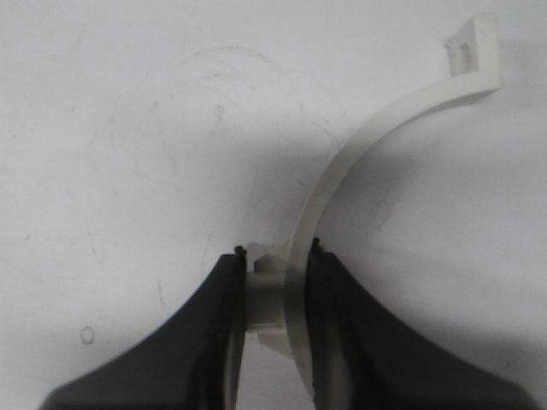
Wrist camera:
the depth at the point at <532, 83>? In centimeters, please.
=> 13.3 centimeters
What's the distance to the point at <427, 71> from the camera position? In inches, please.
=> 5.3 inches
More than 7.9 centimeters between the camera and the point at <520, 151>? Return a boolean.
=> true
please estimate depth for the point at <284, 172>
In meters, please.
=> 0.137 meters
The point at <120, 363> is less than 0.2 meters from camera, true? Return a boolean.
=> true
